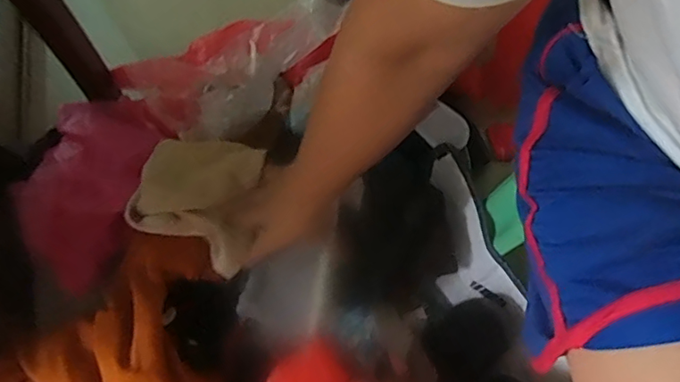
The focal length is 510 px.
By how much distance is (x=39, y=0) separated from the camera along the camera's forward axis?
0.576m

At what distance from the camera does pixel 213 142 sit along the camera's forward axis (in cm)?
61.9

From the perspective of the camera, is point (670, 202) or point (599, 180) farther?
point (599, 180)

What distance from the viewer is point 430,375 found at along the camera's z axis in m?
0.610

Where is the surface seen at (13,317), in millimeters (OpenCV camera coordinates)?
(-407, 158, 634)

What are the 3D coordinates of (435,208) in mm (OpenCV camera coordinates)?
(119, 22, 635)

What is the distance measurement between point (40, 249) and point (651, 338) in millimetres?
633

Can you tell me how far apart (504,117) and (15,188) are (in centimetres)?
65.9

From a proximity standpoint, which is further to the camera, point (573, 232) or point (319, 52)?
point (319, 52)

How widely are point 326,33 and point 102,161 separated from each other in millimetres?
326

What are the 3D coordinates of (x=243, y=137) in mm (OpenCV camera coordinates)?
(-124, -69, 652)

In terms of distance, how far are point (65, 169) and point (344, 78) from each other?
44.8cm

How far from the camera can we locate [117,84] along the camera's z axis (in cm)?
69.5

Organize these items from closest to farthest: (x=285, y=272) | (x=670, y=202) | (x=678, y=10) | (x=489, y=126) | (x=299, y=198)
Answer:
(x=678, y=10) → (x=670, y=202) → (x=299, y=198) → (x=285, y=272) → (x=489, y=126)

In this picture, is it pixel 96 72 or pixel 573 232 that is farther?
pixel 96 72

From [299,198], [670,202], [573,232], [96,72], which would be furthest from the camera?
[96,72]

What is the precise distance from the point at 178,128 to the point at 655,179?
1.776ft

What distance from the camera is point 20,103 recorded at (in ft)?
2.578

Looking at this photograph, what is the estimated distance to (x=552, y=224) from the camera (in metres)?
0.291

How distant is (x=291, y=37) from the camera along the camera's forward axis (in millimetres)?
725

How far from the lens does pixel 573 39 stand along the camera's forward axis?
312 mm

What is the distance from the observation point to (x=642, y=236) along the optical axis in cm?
25.1

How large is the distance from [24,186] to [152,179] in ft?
0.556
